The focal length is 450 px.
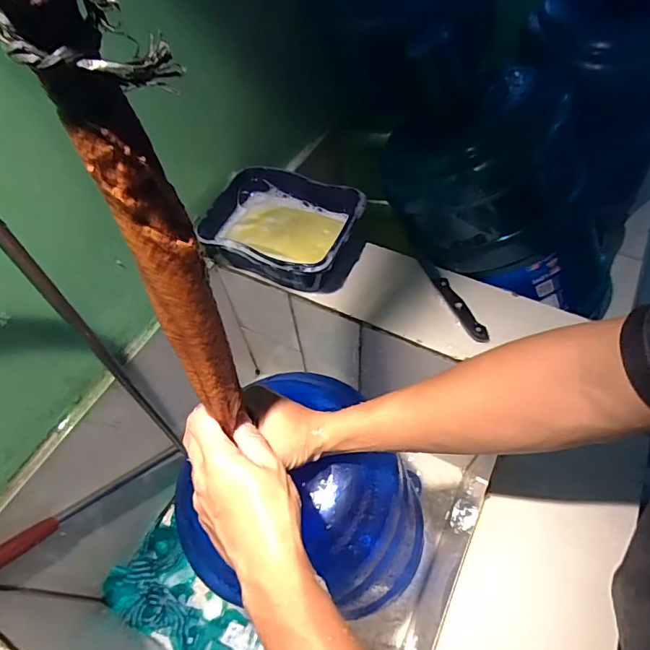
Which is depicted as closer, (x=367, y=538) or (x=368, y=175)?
(x=367, y=538)

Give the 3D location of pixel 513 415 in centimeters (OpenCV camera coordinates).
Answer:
(13.9, 6.7, 33.6)

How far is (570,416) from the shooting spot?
317 mm

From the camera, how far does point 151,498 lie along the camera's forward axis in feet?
2.825

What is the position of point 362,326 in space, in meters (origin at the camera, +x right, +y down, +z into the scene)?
(0.053, 0.003, 0.637)

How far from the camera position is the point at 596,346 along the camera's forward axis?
306 millimetres

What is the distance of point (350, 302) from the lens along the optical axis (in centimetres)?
64.0

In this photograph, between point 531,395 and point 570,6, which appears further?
point 570,6

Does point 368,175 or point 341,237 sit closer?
point 341,237

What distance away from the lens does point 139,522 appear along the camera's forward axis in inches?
33.24

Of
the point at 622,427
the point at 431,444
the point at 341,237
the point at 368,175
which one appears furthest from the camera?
the point at 368,175

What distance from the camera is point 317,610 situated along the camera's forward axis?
26.9 cm

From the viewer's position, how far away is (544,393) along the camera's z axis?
0.326 m

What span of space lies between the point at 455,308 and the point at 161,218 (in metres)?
0.462

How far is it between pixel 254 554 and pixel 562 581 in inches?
12.80

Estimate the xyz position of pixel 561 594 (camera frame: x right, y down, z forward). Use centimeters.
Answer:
(22.7, 25.8, 43.7)

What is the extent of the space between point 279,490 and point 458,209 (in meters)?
0.415

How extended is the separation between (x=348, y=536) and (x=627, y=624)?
226 millimetres

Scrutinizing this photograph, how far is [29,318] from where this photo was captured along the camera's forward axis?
1.567 ft

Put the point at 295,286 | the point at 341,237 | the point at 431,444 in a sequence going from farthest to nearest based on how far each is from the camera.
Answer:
the point at 295,286, the point at 341,237, the point at 431,444

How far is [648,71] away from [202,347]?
70.0cm

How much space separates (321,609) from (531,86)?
0.616m

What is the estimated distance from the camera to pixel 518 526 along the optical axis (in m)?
0.471
